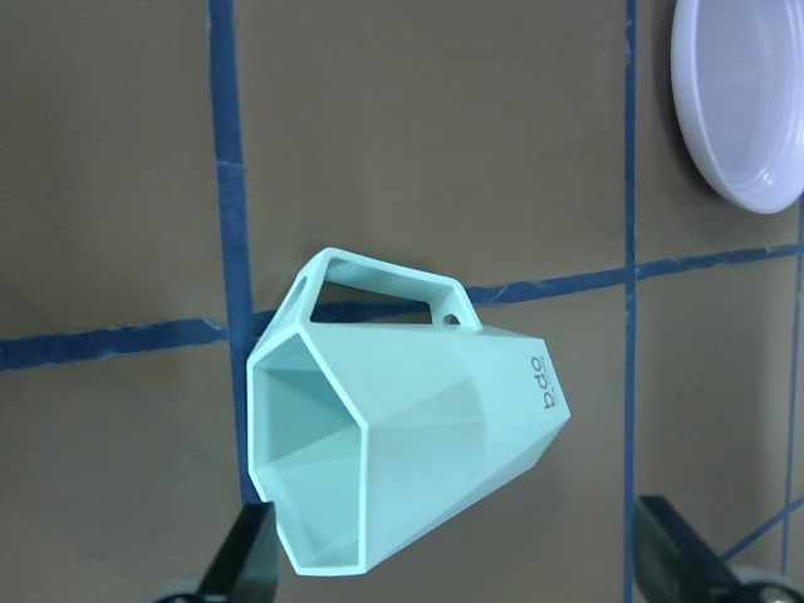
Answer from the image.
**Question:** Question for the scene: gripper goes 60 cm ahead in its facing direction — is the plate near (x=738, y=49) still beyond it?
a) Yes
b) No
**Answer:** b) No

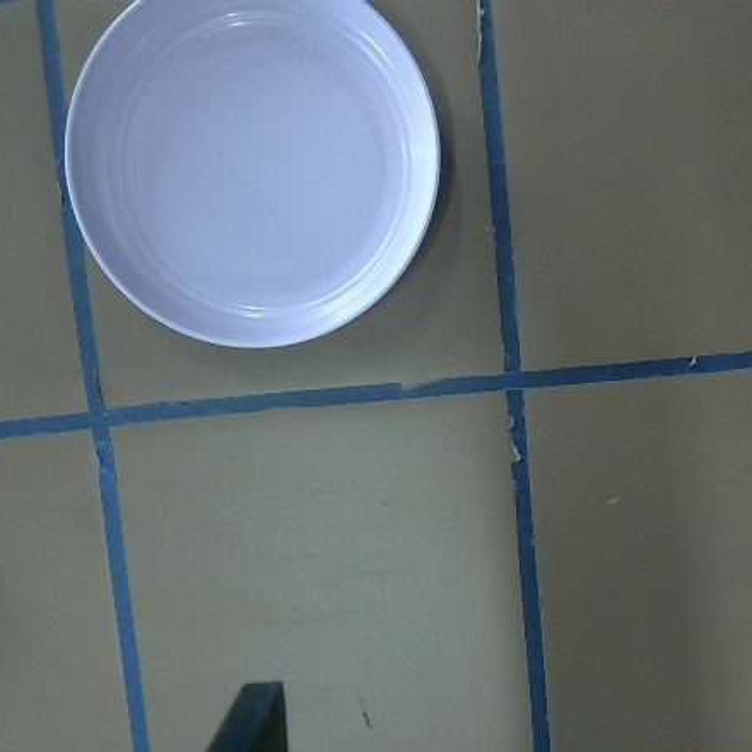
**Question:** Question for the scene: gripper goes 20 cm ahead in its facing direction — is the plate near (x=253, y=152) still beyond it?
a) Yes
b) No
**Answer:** a) Yes

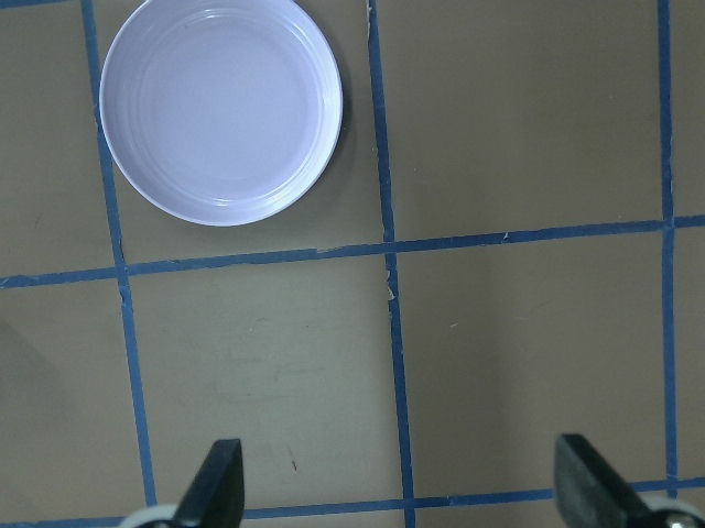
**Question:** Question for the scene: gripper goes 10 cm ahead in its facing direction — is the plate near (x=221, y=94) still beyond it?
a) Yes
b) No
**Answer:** a) Yes

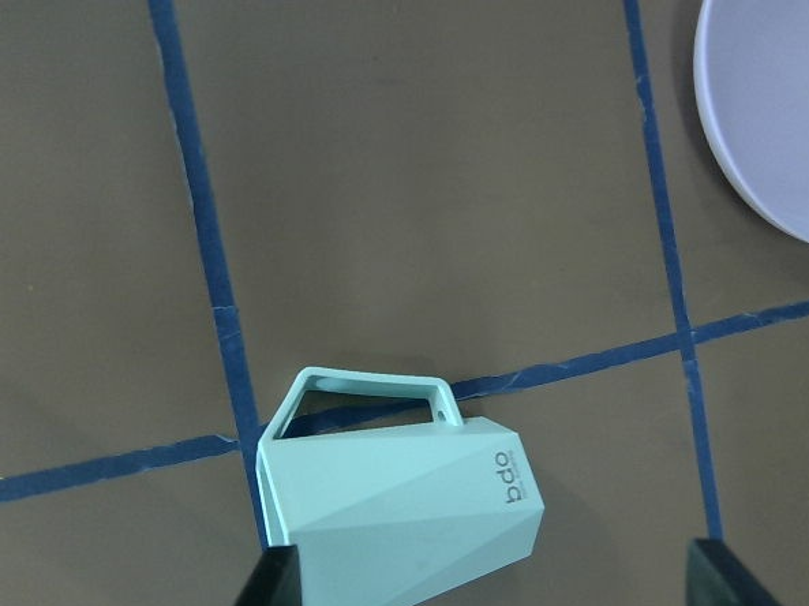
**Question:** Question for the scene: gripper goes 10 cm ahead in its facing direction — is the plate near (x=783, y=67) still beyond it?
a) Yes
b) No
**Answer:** a) Yes

